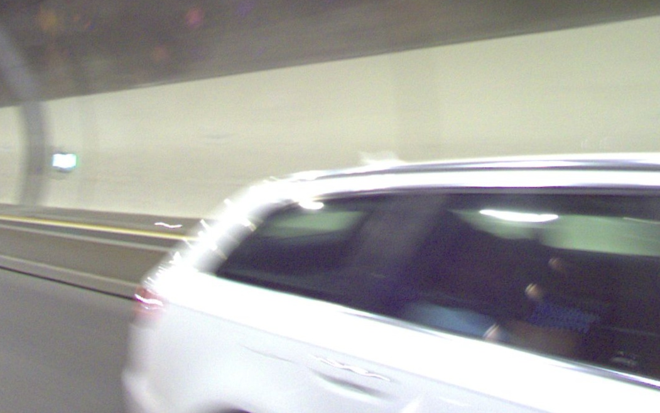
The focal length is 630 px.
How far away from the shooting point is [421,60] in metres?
10.1

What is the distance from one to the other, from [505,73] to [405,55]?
1.65 meters

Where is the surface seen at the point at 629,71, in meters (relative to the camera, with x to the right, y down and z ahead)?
(3.90, -1.72, 8.34)

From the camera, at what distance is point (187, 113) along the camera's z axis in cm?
1375

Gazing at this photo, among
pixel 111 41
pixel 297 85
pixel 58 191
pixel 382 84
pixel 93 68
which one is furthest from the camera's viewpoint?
pixel 58 191

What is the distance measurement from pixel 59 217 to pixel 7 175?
6.34 m

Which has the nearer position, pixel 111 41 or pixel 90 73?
pixel 111 41

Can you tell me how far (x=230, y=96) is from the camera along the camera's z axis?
503 inches

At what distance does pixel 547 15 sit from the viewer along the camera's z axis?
867 centimetres

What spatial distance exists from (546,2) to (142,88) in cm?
948

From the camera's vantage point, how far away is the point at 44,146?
703 inches

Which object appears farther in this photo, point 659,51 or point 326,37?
point 326,37

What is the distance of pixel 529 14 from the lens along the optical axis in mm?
8776

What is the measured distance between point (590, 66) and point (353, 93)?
12.9 ft

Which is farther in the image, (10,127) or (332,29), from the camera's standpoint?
(10,127)

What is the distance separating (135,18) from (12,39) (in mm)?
5417

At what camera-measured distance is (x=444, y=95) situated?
9.96m

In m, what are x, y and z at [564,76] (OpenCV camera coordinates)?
(3.26, -1.77, 8.85)

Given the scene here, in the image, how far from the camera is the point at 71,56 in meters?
15.5

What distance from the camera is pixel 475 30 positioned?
933 cm

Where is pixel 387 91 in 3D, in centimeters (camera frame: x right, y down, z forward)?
(95, -189, 1057)

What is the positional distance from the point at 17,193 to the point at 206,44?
960 cm

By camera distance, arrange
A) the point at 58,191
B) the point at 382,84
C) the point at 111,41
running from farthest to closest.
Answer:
the point at 58,191
the point at 111,41
the point at 382,84
